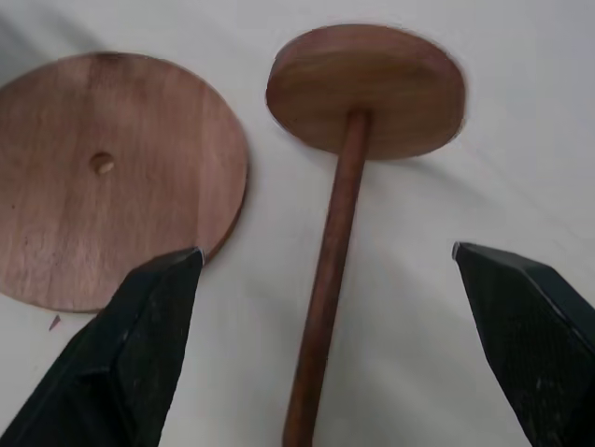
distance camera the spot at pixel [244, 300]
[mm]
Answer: 185mm
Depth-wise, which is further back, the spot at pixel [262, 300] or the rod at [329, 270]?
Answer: The spot at pixel [262, 300]
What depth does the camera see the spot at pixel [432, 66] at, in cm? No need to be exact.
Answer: 14cm
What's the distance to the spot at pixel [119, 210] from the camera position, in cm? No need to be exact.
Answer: 18cm
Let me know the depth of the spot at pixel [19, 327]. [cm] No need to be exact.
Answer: 17cm
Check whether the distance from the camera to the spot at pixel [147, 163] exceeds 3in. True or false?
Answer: True
